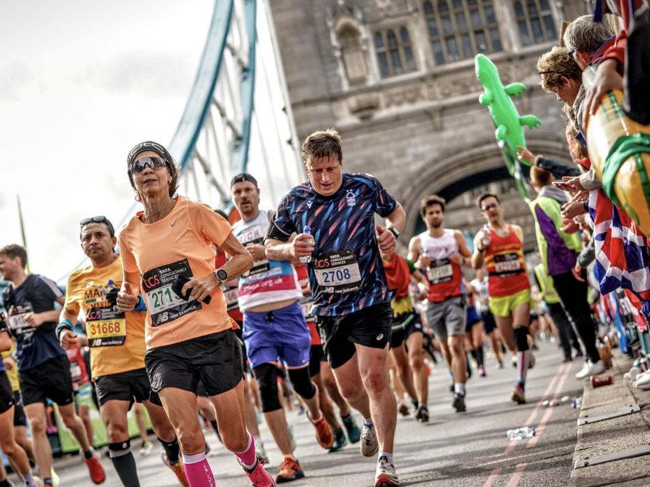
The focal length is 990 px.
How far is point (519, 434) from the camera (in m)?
6.379
